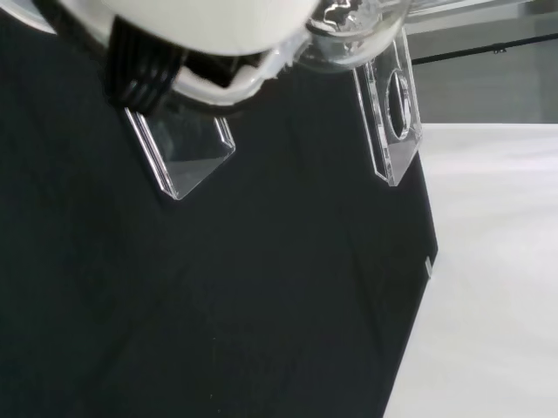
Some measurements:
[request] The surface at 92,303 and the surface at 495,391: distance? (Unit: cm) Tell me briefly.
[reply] That's roughly 65.7 centimeters.
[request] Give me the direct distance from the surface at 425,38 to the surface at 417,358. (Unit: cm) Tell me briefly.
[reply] Estimated: 152.4 centimeters.
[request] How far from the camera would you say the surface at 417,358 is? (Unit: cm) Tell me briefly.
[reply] Depth: 87.8 centimeters.
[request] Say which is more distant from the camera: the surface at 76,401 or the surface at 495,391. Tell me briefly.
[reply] The surface at 495,391 is farther.
